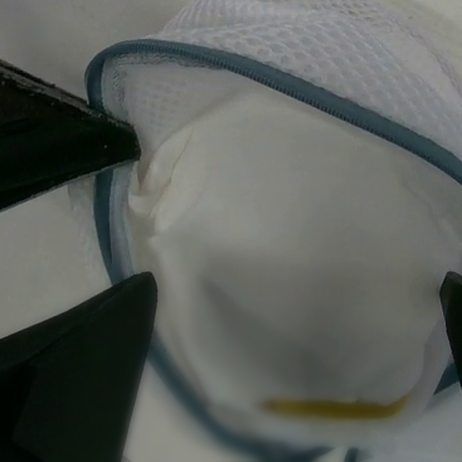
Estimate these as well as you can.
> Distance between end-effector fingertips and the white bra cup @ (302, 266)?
1.7 cm.
